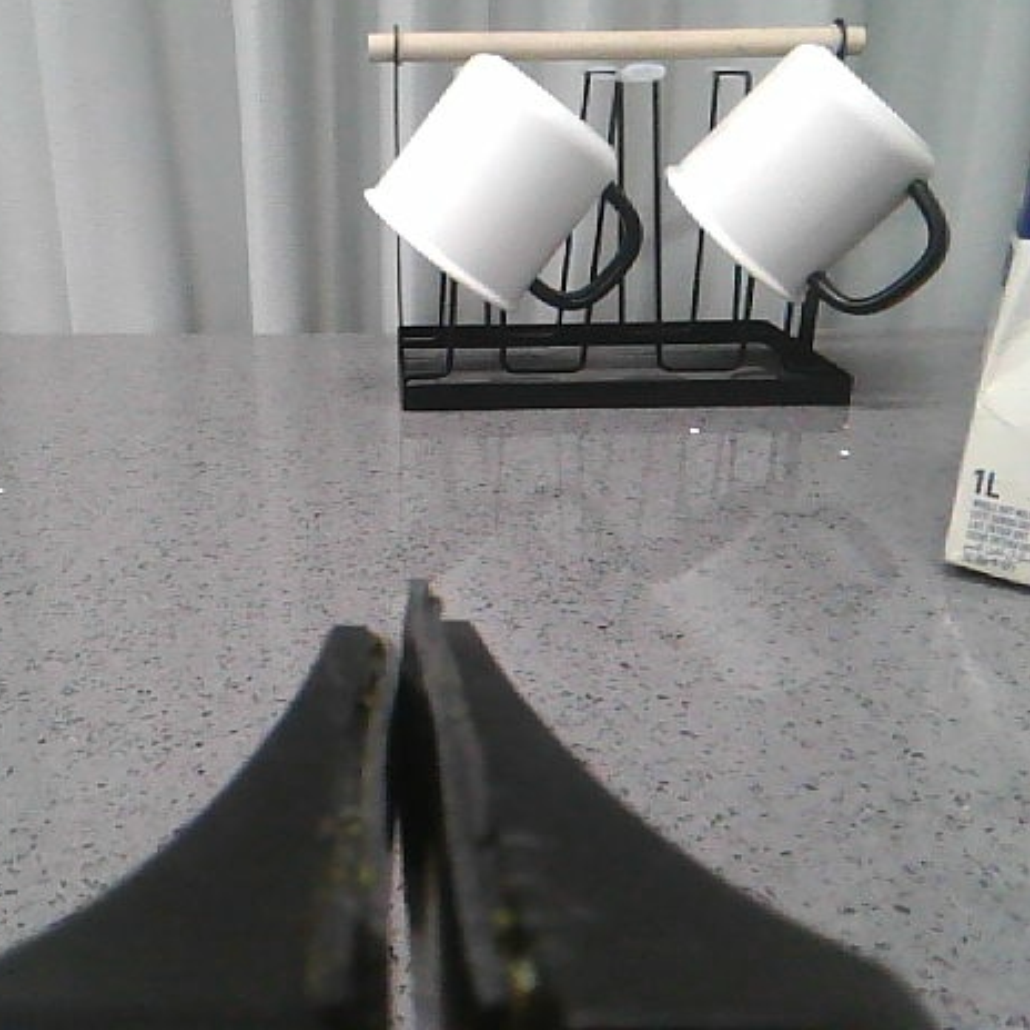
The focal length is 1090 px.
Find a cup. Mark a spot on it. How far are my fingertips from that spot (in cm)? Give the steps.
Where the fingertips would meet: pixel (390, 764), depth ≈ 11.6 cm
Cup: pixel (505, 169), depth ≈ 48.4 cm
Ahead = object depth - fingertip depth = 48.4 - 11.6 = 36.8 cm
Right of the fingertips ≈ 4.9 cm
Down from the fingertips ≈ -15.8 cm
Total distance = √(ahead² + right² + down²) = √(36.8² + 4.9² + (-15.8)²) = 40.3 cm
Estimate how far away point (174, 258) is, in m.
0.70
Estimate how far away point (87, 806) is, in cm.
26.3
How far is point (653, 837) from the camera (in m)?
0.07
